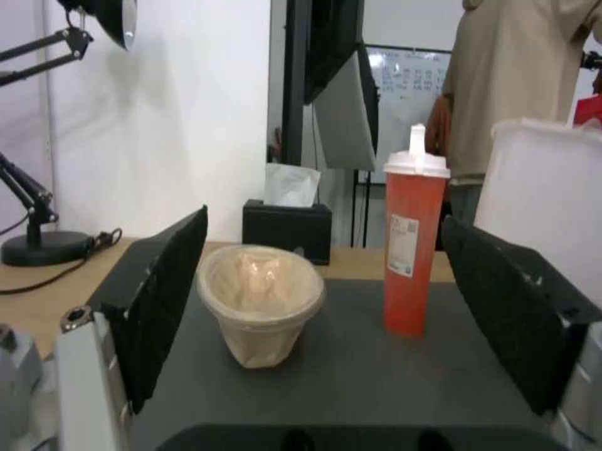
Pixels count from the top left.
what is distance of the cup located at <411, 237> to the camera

15.6 in

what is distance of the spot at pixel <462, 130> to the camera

46.9 in

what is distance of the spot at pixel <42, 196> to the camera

24.3 in

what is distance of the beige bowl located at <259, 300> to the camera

17.1 in

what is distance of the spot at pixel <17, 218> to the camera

29.2 in

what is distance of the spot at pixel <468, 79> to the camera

46.2 in

